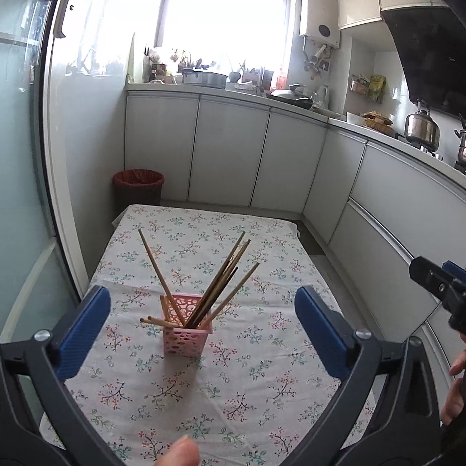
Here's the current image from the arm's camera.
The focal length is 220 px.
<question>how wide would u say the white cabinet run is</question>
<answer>Approx. 39.2 cm.</answer>
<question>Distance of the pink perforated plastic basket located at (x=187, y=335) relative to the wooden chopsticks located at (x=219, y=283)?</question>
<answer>Approx. 9.6 cm.</answer>
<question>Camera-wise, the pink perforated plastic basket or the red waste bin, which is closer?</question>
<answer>The pink perforated plastic basket.</answer>
